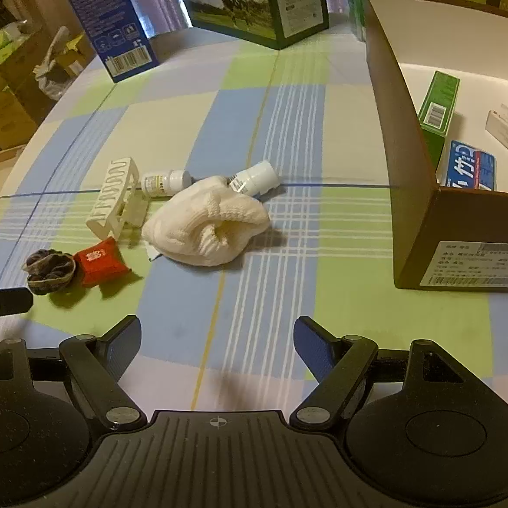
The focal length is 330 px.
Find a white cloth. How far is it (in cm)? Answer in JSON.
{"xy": [208, 226], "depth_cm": 24.1}
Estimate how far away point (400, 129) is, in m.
0.200
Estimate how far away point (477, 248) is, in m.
0.152
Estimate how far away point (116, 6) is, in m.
0.406
